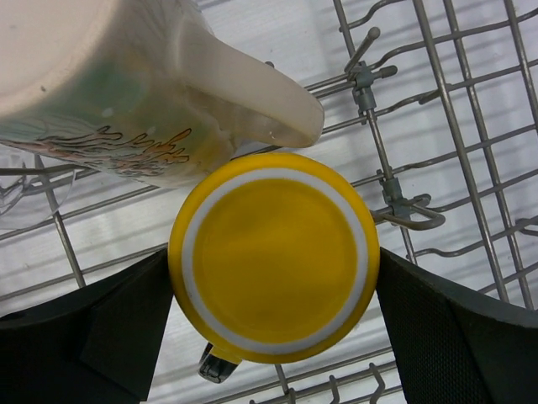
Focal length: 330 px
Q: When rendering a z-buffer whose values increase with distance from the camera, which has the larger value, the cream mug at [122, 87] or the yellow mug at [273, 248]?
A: the yellow mug
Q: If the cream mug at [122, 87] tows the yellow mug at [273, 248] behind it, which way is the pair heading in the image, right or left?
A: left
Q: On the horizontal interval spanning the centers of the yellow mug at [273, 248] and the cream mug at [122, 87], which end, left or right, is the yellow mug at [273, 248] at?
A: right
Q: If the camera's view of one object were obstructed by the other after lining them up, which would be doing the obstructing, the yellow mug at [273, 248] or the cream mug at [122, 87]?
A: the cream mug
